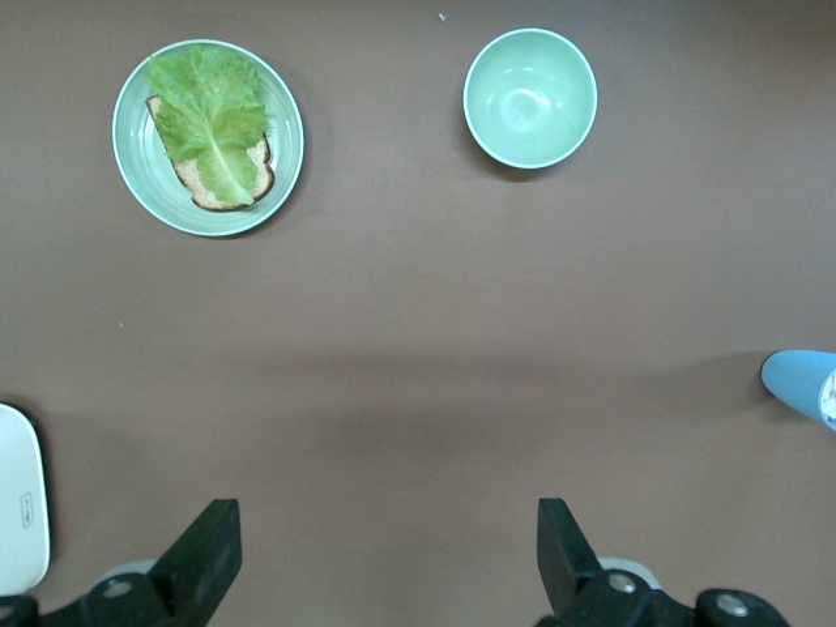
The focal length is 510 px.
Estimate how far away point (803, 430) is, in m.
0.61
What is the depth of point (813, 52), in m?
0.55
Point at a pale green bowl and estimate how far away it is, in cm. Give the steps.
Location: (529, 85)
Endpoints: (530, 29), (530, 167)
Size in the image = 167 − 29 = 138 px
Actual size ≈ 13.3 cm
Depth = focal length × actual size ÷ size in the image = 510 × 13.3 ÷ 138 = 49.2 cm
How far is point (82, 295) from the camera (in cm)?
57.2
